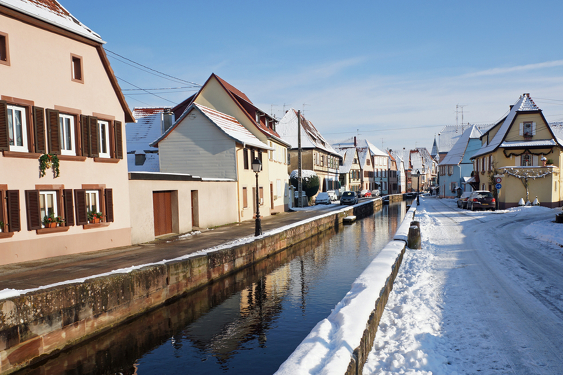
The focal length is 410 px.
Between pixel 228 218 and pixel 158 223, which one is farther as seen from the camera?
pixel 228 218

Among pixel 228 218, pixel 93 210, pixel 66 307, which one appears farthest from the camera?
pixel 228 218

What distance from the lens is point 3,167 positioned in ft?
39.9

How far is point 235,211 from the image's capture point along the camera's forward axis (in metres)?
26.2

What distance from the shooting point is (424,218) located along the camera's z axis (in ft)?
95.5

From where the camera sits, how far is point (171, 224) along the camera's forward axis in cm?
2019

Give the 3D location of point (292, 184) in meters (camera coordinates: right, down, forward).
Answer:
(1.19, -0.31, 44.53)

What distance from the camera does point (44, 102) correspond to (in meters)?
13.4

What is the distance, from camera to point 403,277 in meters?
11.7

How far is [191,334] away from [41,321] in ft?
10.1

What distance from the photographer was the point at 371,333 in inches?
268

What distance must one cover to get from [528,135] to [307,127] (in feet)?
85.7

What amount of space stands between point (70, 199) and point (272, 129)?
83.7ft

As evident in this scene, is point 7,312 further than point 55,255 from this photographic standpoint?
No

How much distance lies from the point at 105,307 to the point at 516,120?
38918 millimetres

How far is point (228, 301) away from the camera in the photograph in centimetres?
1184

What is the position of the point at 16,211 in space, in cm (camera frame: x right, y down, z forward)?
(-800, 73, 1240)

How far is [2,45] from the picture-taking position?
12372mm

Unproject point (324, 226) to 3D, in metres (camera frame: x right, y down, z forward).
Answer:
(2.83, 2.59, 27.05)

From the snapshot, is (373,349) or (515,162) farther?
(515,162)

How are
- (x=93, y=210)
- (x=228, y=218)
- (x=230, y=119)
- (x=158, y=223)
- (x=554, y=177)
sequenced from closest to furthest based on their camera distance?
(x=93, y=210)
(x=158, y=223)
(x=228, y=218)
(x=230, y=119)
(x=554, y=177)

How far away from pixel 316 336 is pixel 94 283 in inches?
209

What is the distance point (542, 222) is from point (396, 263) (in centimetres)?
1566
